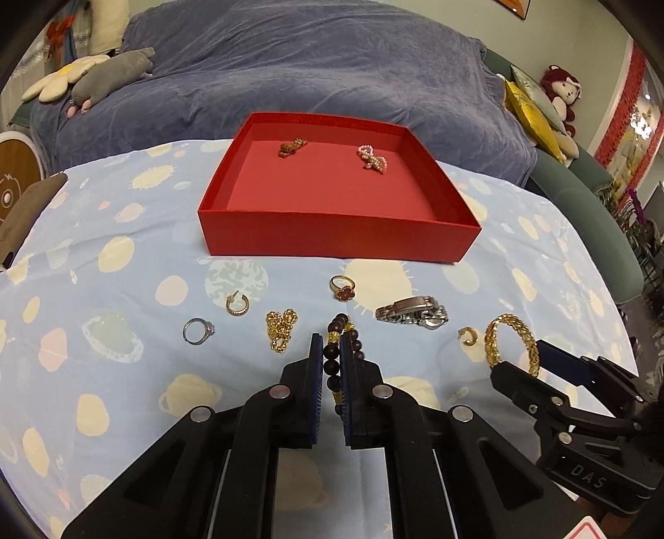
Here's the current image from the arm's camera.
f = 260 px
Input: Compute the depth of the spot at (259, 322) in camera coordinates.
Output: around 17.7 cm
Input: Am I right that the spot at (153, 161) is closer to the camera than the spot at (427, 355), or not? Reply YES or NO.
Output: NO
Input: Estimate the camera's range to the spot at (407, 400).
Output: around 7.1 cm
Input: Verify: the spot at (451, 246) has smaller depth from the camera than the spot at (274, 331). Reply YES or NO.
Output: NO
